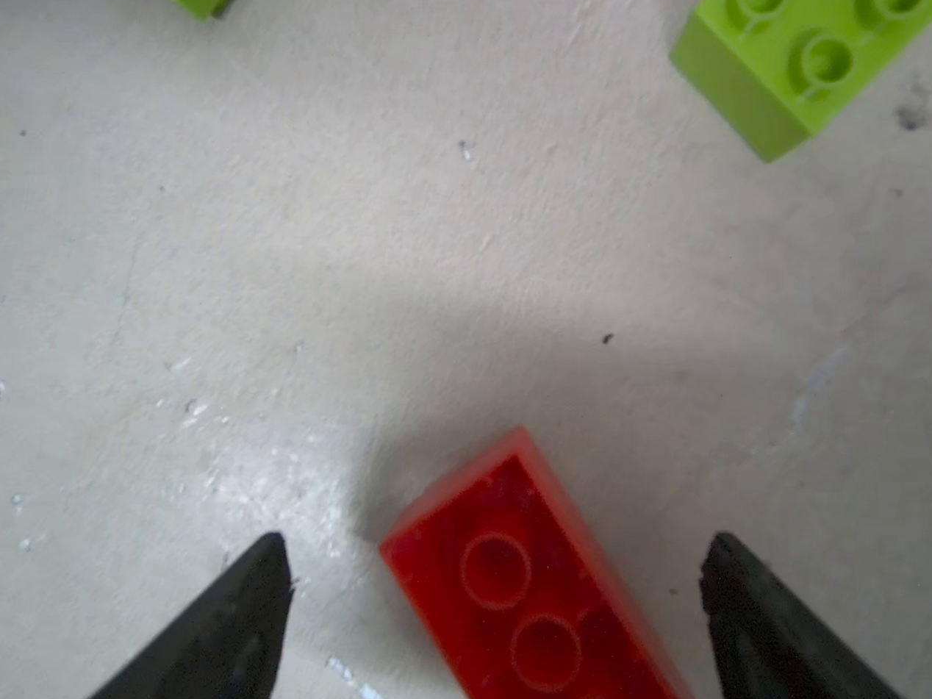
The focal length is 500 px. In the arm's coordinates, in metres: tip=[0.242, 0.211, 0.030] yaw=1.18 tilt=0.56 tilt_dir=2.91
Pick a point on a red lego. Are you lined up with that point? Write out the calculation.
Red lego: pixel (533, 622)
Spot straight below the gripper: (492, 577)
Error right in the picture ≈ 0.008 m
Error up in the picture ≈ -0.003 m
Picture right, in the arm's axes = (cos(yaw), sin(yaw)) = (cos(1.18), sin(1.18)) = (0.381, 0.925)
Picture up, in the arm's axes = (-sin(yaw), cos(yaw)) = (-0.925, 0.381)
Move = error right · picture right + error up · picture up = 0.008 · (0.381, 0.925) + (-0.003) · (-0.925, 0.381) = (0.006, 0.006) m
Goal = tip + move = (0.242, 0.211) + (0.006, 0.006) = (0.248, 0.217) m
Length of the move = √(0.006² + 0.006²) = 0.008 m
Lined up (within 0.02 m)? 0.008 < 0.02, so yes
